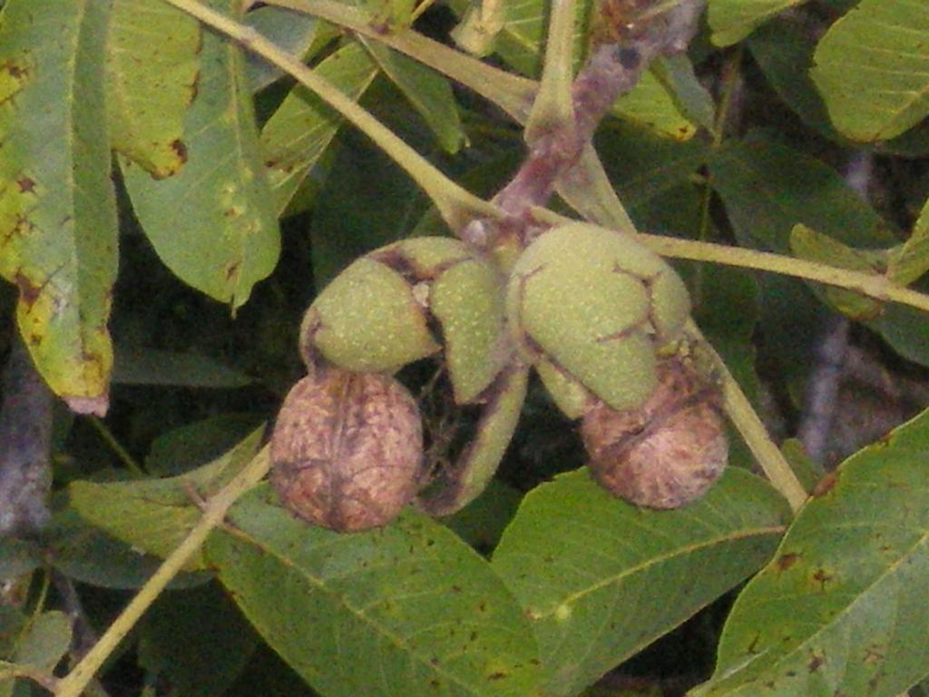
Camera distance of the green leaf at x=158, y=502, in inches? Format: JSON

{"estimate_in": 19.7}

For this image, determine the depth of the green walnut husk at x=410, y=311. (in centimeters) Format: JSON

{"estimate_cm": 45.2}

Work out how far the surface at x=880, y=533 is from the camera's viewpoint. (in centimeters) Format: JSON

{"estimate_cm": 46.9}

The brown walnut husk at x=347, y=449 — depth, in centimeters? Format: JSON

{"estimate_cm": 45.8}

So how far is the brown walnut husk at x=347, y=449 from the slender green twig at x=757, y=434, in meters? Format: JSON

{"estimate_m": 0.099}

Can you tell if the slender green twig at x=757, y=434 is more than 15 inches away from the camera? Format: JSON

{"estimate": true}

